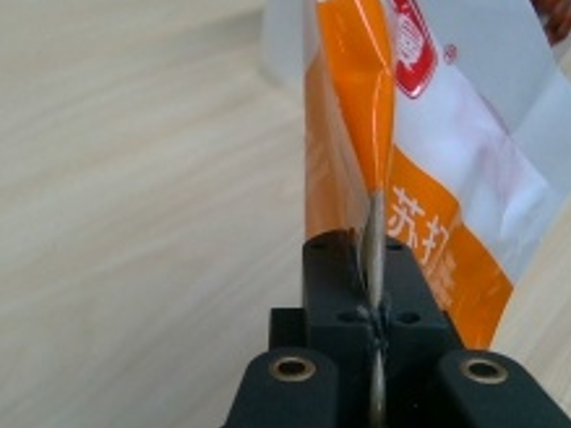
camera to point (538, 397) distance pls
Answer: 6 cm
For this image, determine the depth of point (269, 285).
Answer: 25 cm
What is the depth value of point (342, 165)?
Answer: 10 cm
